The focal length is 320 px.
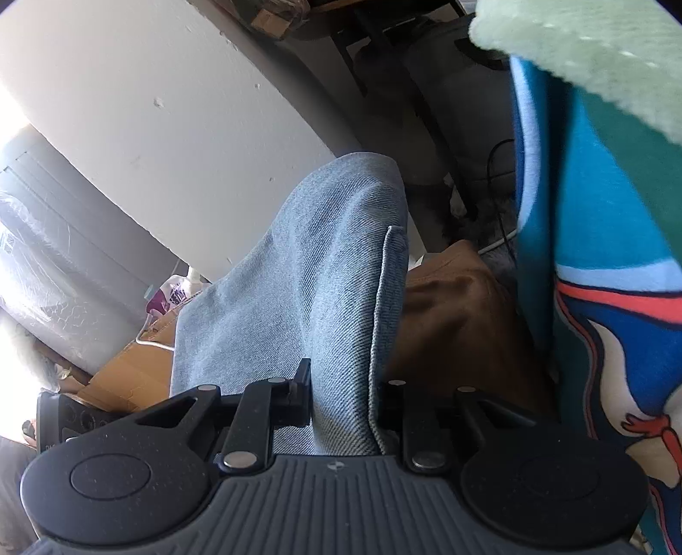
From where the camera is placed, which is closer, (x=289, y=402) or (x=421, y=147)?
(x=289, y=402)

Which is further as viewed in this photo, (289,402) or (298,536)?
(289,402)

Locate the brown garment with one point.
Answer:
(453, 326)

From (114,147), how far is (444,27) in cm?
42.0

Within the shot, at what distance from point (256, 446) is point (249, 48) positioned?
32.0 centimetres

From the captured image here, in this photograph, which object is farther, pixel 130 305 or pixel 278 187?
pixel 130 305

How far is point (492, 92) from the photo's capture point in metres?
0.345

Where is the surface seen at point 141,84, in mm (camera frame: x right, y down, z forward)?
(-186, -184, 219)

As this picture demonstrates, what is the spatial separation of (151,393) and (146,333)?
11.49 inches

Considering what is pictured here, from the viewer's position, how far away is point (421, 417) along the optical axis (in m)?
0.073

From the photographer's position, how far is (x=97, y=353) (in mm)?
638

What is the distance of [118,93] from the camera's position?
22.0cm

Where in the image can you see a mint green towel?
(591,63)

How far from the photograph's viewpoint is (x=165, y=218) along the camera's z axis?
0.325 meters

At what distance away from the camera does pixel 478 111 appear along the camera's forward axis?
37.1cm

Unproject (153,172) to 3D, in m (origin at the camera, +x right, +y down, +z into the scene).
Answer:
(-0.196, -0.112, 0.285)

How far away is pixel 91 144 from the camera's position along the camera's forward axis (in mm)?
250

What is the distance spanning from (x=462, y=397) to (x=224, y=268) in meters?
0.342

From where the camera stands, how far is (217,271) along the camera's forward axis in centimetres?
37.6

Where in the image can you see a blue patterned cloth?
(608, 274)
